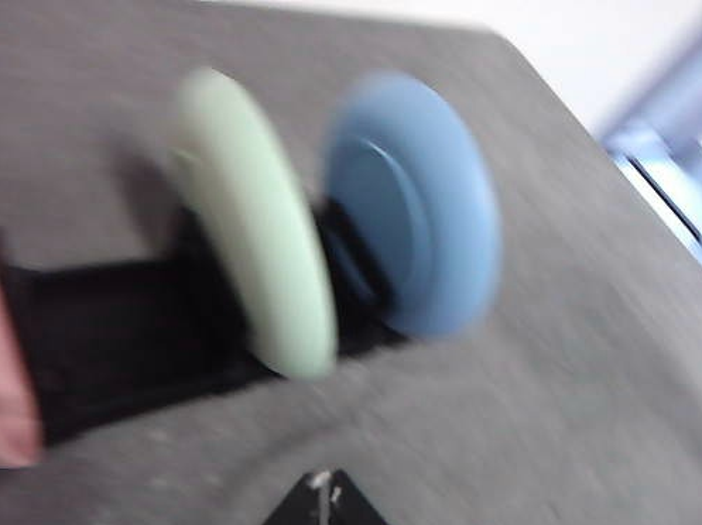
gripper cam: up or down to line up with the blue plate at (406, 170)? -> up
If the gripper were to line up with the blue plate, would it shift left or right? -> right
Along the approach direction, how far is the blue plate past the fingertips (centimeters)? -> 29.7
